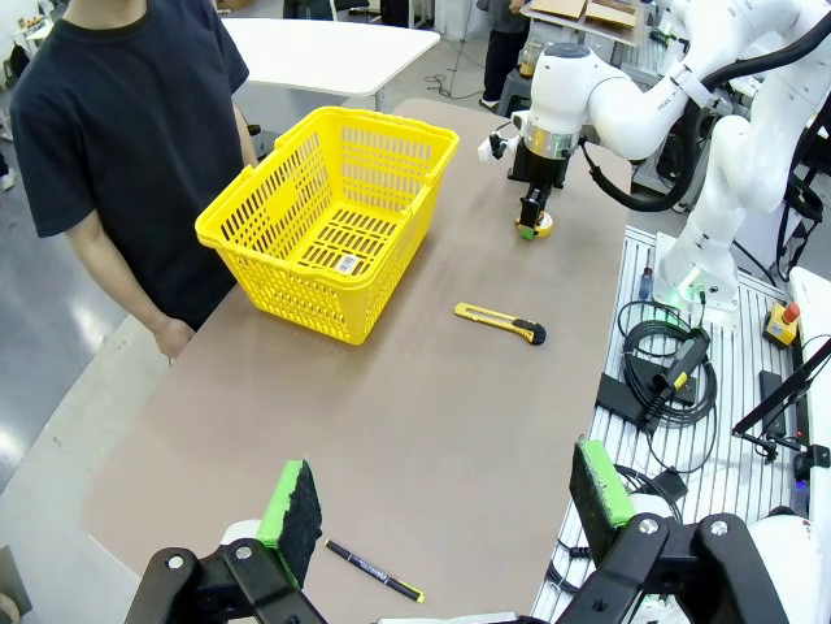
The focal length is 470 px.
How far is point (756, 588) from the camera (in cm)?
6.4
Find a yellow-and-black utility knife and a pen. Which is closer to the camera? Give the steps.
Yellow-and-black utility knife: at (529, 330), depth ≈ 69.3 cm
Pen: at (394, 584), depth ≈ 47.8 cm
Compare the depths: 47.8 < 69.3
Closer to the camera: pen
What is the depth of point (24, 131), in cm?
46.7
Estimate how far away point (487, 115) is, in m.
1.099
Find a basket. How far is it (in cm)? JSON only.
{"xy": [318, 230], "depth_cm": 81.3}
